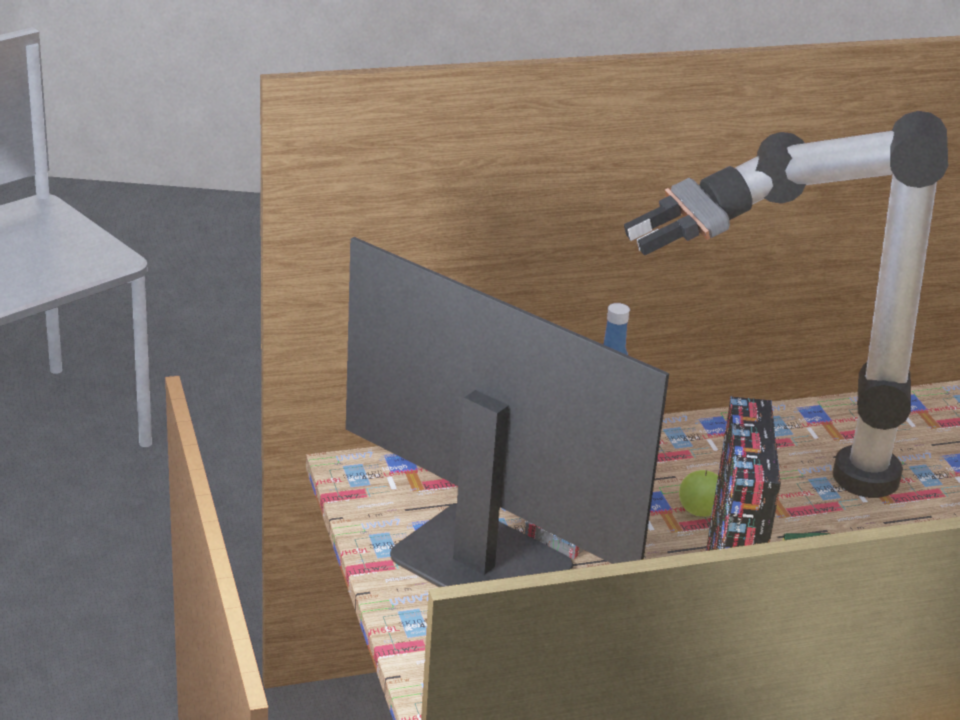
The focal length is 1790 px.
[INFO] the monitor at pixel (499, 422) range from camera: 236 centimeters.
[INFO] point (343, 221) observed depth: 288 centimeters.
[INFO] the monitor at pixel (499, 422) to point (491, 360) straight line: 8 centimeters.
[INFO] point (359, 340) camera depth: 249 centimeters.
[INFO] point (373, 321) or point (671, 620) farther away: Point (373, 321).
[INFO] Euclidean distance point (671, 620) to point (373, 321): 63 centimeters.
